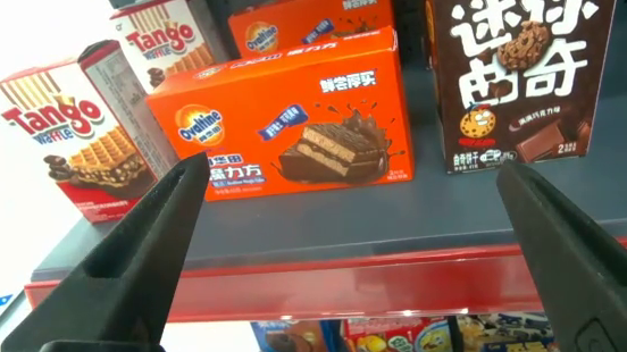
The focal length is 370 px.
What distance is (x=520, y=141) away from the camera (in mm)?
238

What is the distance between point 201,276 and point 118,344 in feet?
0.647

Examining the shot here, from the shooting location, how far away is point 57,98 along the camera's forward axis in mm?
256

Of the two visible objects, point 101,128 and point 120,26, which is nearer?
point 101,128

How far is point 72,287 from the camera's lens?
0.077 meters

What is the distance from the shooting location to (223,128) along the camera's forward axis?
0.894ft

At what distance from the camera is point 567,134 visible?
23.2 cm

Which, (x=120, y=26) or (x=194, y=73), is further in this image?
(x=120, y=26)

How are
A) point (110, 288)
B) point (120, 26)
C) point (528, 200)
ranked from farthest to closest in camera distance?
1. point (120, 26)
2. point (528, 200)
3. point (110, 288)

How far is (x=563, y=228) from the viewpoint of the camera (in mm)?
91

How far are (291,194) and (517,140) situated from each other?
16.3 cm

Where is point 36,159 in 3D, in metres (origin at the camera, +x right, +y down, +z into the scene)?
(-0.213, -0.012, 0.292)

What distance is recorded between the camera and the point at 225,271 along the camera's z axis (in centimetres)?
25.4

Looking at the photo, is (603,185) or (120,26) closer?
(603,185)

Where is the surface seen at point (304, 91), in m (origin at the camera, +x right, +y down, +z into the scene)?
(-0.005, -0.055, 0.247)

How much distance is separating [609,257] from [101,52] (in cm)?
29.6

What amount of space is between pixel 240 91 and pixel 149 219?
17.1 cm

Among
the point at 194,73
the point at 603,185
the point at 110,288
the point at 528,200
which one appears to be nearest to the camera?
the point at 110,288

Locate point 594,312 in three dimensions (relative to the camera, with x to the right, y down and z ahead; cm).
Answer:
(6.0, 2.9, 7.7)

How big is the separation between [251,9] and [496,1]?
28.2 centimetres

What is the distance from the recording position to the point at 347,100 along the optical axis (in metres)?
0.244

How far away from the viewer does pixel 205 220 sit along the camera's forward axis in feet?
0.967

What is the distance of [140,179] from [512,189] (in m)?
0.261
